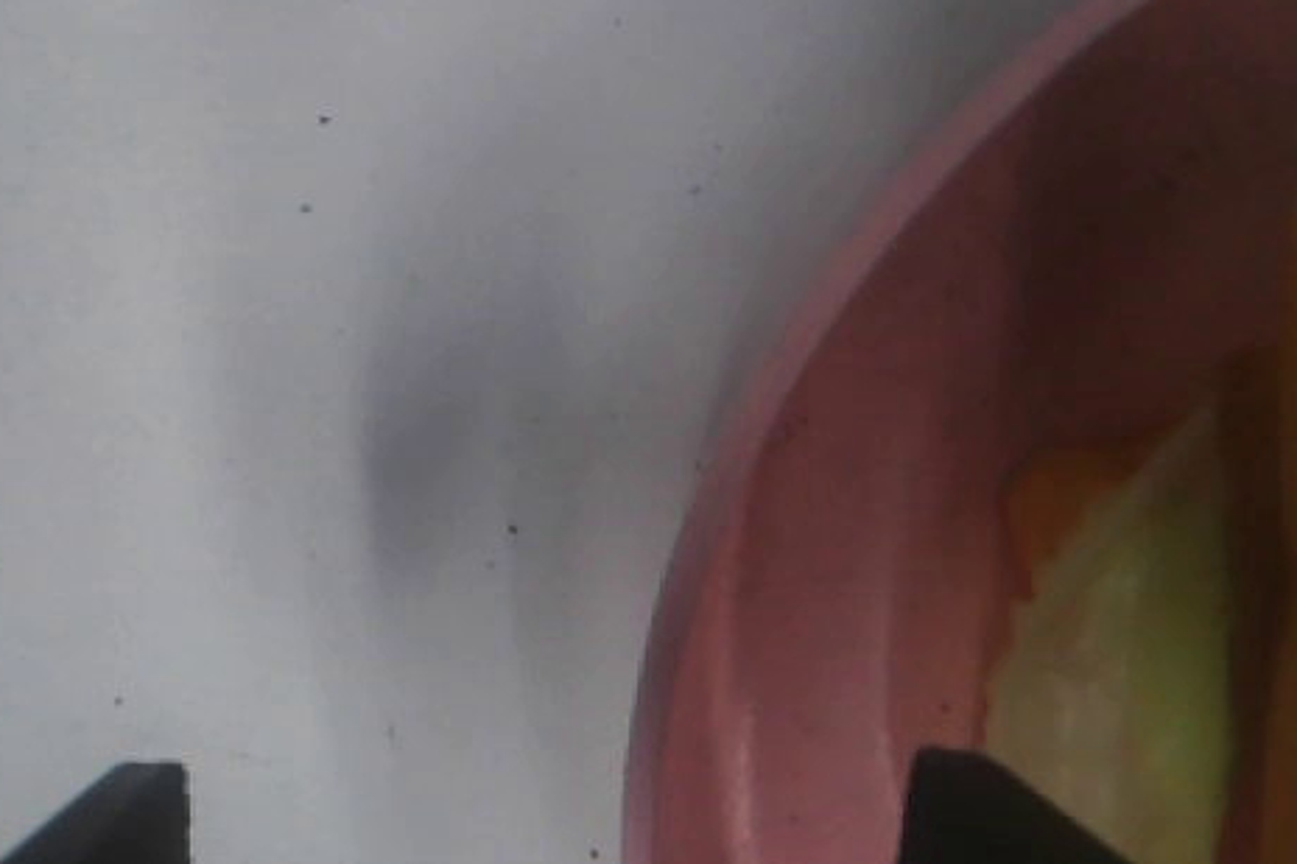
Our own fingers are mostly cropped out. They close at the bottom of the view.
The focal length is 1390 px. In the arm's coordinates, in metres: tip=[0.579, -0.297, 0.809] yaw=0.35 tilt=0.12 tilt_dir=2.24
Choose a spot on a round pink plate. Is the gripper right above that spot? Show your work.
Round pink plate: pixel (1071, 255)
Spot straight below the gripper: (548, 651)
Offset right in the picture: about 0.056 m
Offset up in the picture: about 0.049 m
Picture right, in the arm's axes = (cos(yaw), sin(yaw)) = (cos(0.35), sin(0.35)) = (0.939, 0.343)
Picture up, in the arm's axes = (-sin(yaw), cos(yaw)) = (-0.343, 0.939)
Move = offset right * picture right + offset up * picture up = 0.056 * (0.939, 0.343) + 0.049 * (-0.343, 0.939) = (0.036, 0.065) m
Target = tip + move = (0.579, -0.297) + (0.036, 0.065) = (0.615, -0.232) m
Distance to move = sqrt(0.036^2 + 0.065^2) = 0.074 m
Lined up (within 0.02 m)? 0.074 >= 0.02, so no
